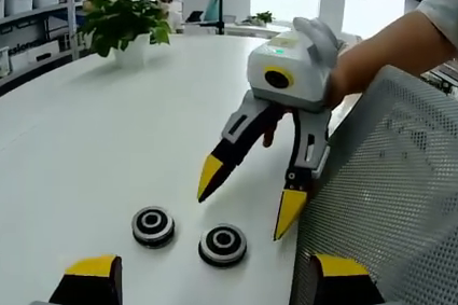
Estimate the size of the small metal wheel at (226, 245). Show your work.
True span ≈ 4.2 cm
Edges: (198, 245), (246, 245)
Span in pixels = 246 - 198 = 48 px
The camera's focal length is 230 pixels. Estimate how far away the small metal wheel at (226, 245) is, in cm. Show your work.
Distance from the camera = focal length * true span / span in pixels = 230 * 4.2 / 48 = 20.1 cm
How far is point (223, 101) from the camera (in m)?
0.491
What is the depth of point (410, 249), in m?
0.122
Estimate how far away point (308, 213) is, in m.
0.271
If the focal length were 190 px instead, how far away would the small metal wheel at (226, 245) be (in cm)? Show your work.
Distance from the camera = focal length * true span / span in pixels = 190 * 4.2 / 48 = 16.6 cm
